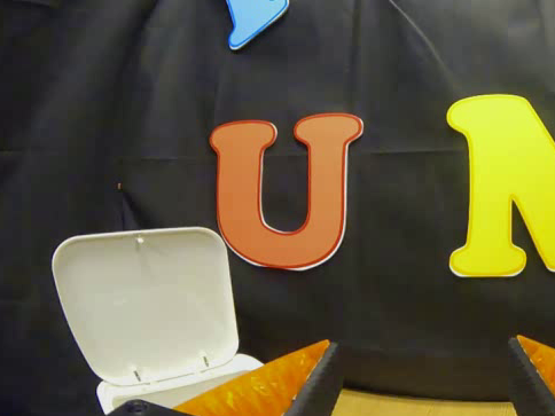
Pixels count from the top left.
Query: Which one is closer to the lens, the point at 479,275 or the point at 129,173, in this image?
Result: the point at 479,275
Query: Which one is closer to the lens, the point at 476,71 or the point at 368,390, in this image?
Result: the point at 476,71
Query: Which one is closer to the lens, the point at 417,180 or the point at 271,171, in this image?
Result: the point at 417,180
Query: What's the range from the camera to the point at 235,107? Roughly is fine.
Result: 72 centimeters
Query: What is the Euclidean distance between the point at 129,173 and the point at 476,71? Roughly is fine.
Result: 79 centimeters
